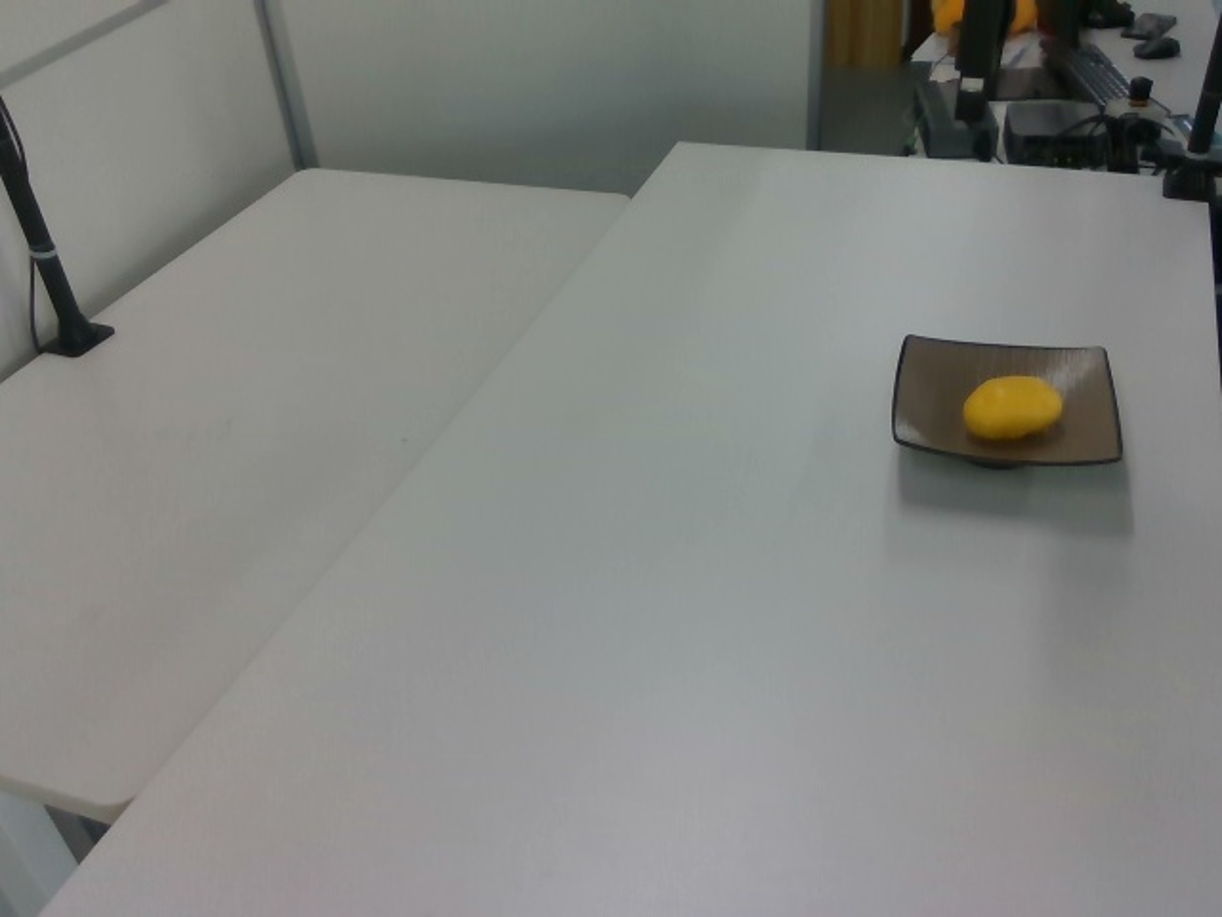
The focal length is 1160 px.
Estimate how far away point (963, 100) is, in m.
0.92
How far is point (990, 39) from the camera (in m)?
0.87
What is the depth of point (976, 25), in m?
0.87
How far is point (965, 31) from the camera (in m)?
0.87
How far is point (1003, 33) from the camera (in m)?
0.89
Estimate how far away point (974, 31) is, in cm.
87.1
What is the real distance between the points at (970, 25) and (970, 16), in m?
0.007
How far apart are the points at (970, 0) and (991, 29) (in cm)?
2.6
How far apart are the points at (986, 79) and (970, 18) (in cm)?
5.7
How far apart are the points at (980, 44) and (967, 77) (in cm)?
2.8
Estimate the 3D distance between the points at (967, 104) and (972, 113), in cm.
0.9
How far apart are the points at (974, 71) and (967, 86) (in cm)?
2.5
